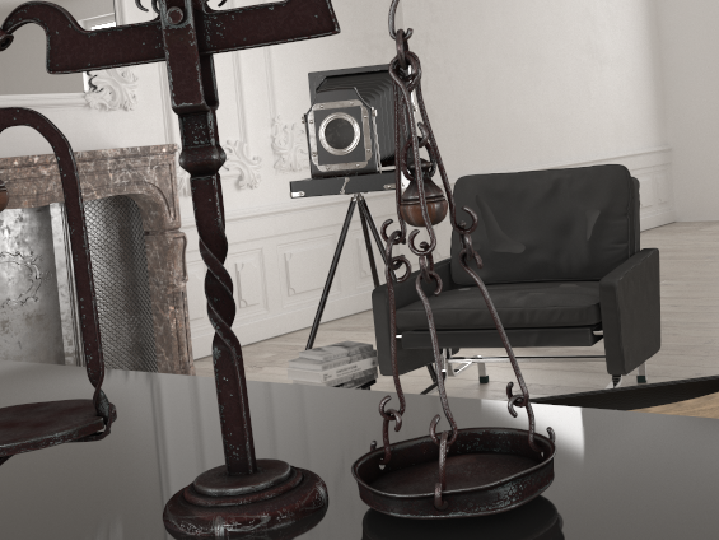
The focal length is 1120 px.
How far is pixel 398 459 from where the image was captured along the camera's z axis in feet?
3.11

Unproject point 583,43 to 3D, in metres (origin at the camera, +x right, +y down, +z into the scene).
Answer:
(2.09, -2.10, 10.28)

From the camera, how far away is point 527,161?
31.1ft

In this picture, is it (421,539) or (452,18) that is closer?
(421,539)

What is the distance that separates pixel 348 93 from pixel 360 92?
204 mm

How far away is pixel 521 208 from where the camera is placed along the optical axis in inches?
194

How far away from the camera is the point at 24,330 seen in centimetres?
582

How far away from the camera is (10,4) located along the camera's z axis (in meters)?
5.59

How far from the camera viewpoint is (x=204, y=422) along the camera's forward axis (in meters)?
1.23

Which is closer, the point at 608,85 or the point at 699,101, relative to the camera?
the point at 608,85

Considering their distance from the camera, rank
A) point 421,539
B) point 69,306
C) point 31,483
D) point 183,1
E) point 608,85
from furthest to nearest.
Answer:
point 608,85 > point 69,306 > point 31,483 > point 183,1 > point 421,539

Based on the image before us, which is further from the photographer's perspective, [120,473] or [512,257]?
[512,257]

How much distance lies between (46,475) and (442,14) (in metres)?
7.79

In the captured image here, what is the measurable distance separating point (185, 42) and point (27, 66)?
16.8ft

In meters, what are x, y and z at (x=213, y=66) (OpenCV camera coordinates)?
(-0.12, -0.16, 0.91)

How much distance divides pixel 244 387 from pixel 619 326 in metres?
3.29

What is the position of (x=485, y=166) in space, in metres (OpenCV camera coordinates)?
(1.01, -0.83, 8.96)

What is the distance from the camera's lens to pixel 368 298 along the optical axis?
7.77 meters

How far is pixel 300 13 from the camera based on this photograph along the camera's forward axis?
0.87 m

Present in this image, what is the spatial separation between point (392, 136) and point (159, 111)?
1.72 meters

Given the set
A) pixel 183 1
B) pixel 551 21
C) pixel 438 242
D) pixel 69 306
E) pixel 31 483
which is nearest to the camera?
pixel 183 1

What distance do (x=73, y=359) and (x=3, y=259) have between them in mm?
673

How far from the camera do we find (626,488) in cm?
88
